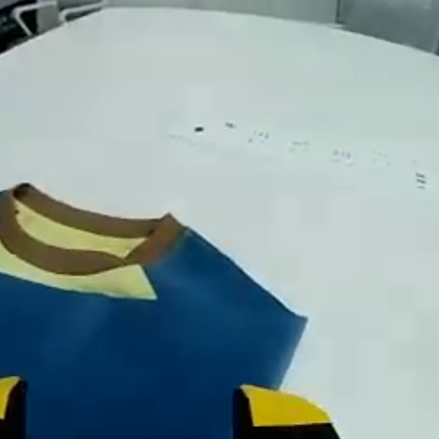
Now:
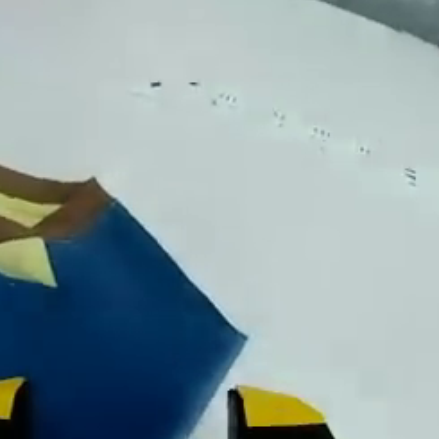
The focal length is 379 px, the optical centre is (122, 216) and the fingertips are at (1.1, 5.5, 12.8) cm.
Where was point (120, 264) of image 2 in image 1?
[203, 279]
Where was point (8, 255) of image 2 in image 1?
[109, 280]
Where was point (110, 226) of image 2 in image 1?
[188, 250]
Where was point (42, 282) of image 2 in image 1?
[144, 298]
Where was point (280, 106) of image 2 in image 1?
[306, 133]
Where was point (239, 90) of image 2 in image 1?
[269, 124]
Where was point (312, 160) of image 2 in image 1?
[340, 178]
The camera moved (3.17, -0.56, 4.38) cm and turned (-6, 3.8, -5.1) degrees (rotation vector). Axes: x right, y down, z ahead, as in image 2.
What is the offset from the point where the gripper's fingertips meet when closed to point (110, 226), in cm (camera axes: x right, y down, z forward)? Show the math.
Same point in image 1: (188, 250)
Lens distortion: small
Without the rotation = (188, 250) rotated by (6, -3.8, 5.1) degrees = (161, 215)
Shift in x = 161 - 110 = 51 px
Pixels from centre = 161 - 122 = 39 px
Depth = (focal length * move right - pixels from centre * move ahead) / shift = (379 * 3.17 - 39 * 4.38) / 51 = (1201.43 - 170.82) / 51 = 1030.61 / 51 = 20.2 cm
Right of the camera = (x - centre x) * depth / focal length = (110 - 122) * 20.2 / 379 = -0.6 cm
Down from the camera = (y - centre y) * depth / focal length = (226 - 216) * 20.2 / 379 = 0.5 cm
Offset = (right, down, depth) - fingertips = (-0.6, 0.5, 20.2) - (1.1, 5.5, 12.8) = (-1.7, -5.0, 7.4) cm
Between the fingers? no
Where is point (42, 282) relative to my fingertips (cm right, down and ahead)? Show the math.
Same point in image 1: (144, 298)
Lens distortion: small
Without the rotation = (144, 298) rotated by (6, -3.8, 5.1) degrees = (113, 258)
Shift in x = 113 - 42 = 71 px
Pixels from centre = 113 - 122 = -9 px
Depth = (focal length * move right - pixels from centre * move ahead) / shift = (379 * 3.17 - (-9) * 4.38) / 71 = (1201.43 - (-39.42)) / 71 = 1240.85 / 71 = 17.5 cm
Right of the camera = (x - centre x) * depth / focal length = (42 - 122) * 17.5 / 379 = -3.7 cm
Down from the camera = (y - centre y) * depth / focal length = (282 - 216) * 17.5 / 379 = 3.0 cm
Offset = (right, down, depth) - fingertips = (-3.7, 3.0, 17.5) - (1.1, 5.5, 12.8) = (-4.8, -2.5, 4.7) cm
Between the fingers? no
